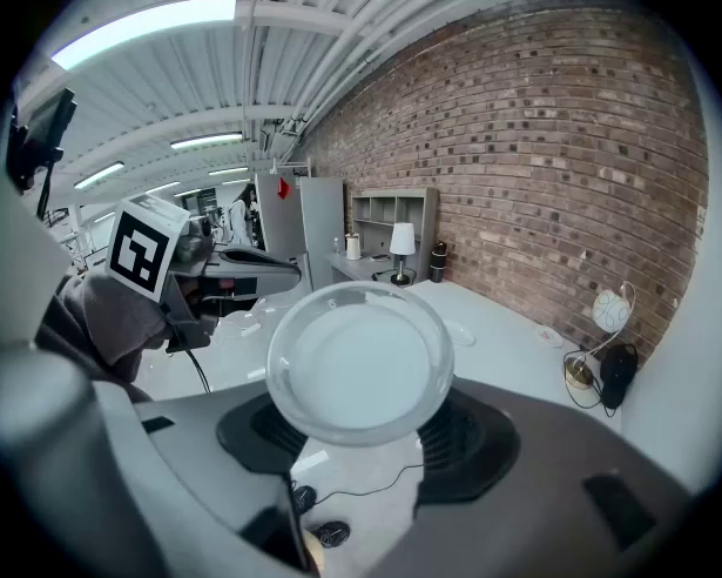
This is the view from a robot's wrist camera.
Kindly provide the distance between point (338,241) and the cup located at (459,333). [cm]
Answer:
My estimate is 126.0 cm.
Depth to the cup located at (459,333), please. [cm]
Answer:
I'd say 67.8 cm.
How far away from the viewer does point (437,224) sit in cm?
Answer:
Approximately 108.6 cm.
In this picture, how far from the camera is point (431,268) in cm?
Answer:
The camera is 108.9 cm from point (431,268).
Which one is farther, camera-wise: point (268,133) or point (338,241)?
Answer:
Farther: point (268,133)
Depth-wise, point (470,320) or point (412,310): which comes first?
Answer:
Point (412,310) is in front.
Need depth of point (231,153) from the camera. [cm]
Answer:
Maybe 333.0 cm.
